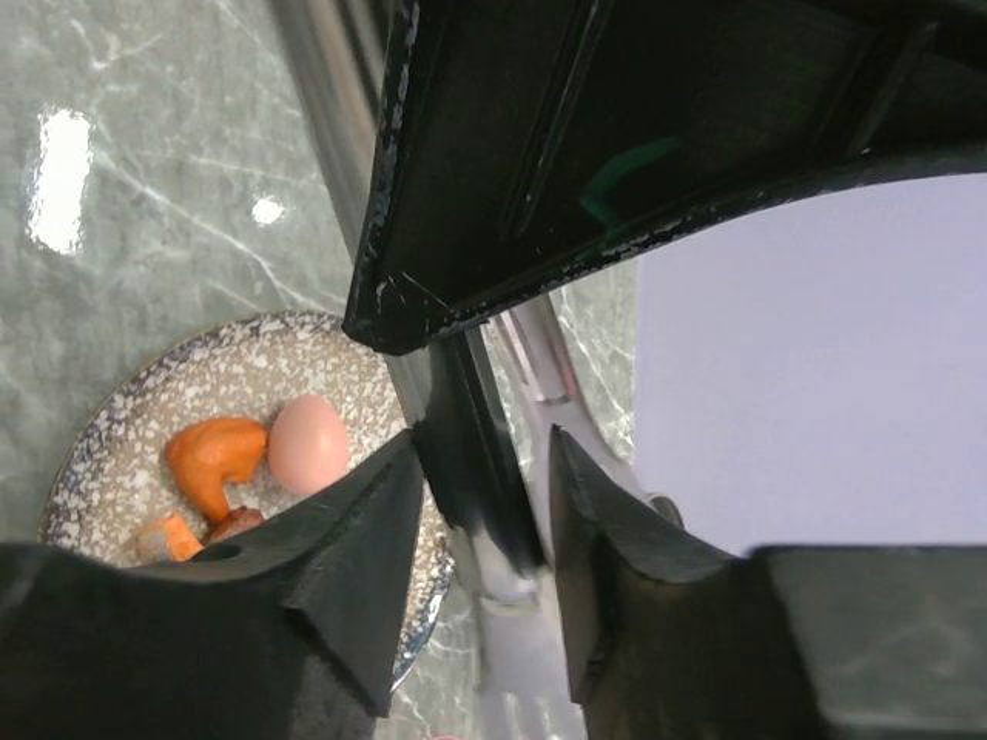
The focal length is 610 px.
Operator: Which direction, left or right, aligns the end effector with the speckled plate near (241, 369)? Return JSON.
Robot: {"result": "left"}
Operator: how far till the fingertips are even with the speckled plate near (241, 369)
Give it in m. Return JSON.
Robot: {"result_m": 0.14}
